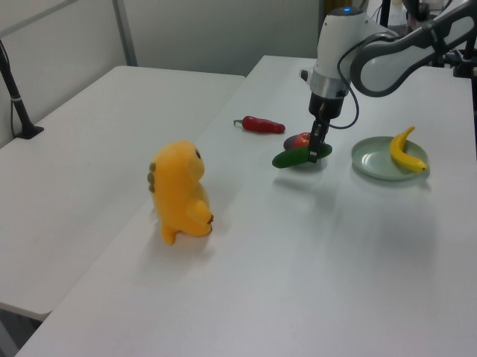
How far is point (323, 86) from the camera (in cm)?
98.2
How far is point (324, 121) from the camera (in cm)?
104.0
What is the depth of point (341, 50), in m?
0.928
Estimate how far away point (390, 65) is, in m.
0.838
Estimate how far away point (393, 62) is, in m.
0.835
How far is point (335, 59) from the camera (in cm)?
94.3
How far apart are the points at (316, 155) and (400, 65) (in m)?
0.324
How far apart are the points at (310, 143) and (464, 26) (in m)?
0.393
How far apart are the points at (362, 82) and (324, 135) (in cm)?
21.7
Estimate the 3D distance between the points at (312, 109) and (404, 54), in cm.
25.6
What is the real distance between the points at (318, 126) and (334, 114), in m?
0.043
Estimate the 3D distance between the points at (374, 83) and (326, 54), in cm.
13.8
